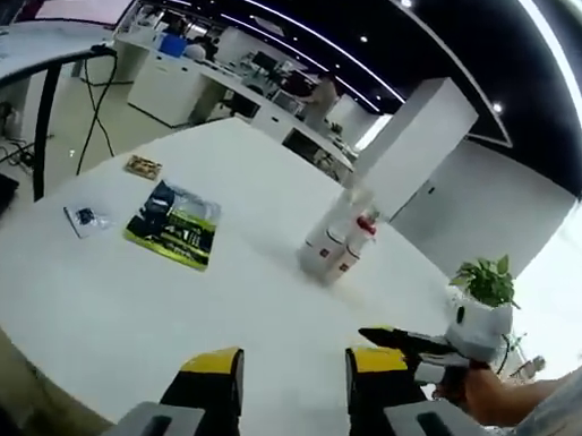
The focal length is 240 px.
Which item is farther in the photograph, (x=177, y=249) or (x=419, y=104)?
(x=419, y=104)

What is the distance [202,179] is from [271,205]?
16.5cm

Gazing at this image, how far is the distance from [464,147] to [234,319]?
4.177m

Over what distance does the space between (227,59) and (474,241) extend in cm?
646.5

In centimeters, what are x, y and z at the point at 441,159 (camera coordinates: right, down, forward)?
(188.1, -78.7, 253.7)

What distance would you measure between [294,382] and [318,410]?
46 mm

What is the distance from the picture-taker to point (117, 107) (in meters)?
1.925

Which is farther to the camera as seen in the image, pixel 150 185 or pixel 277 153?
pixel 277 153

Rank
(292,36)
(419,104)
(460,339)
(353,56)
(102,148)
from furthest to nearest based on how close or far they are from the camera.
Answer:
(292,36) → (353,56) → (419,104) → (102,148) → (460,339)

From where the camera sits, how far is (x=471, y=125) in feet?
7.417

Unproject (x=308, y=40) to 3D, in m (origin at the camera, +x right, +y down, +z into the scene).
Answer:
(0.399, -4.189, 4.463)

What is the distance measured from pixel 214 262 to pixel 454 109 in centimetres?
318.9

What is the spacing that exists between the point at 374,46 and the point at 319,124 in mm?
1870

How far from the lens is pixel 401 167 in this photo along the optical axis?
2.655 m

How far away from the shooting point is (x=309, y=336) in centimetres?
29.3

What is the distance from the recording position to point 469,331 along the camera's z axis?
0.192 m

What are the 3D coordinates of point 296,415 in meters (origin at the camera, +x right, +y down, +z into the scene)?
(0.005, 0.202, 0.185)

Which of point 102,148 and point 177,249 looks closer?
point 177,249

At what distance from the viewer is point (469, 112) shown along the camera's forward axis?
2.196 meters

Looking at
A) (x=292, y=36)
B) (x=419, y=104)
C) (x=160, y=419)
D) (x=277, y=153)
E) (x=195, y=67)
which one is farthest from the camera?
(x=292, y=36)

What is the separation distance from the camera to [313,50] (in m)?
4.827

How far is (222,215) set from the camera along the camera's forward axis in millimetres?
392

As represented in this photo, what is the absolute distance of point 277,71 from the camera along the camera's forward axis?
16.059 feet
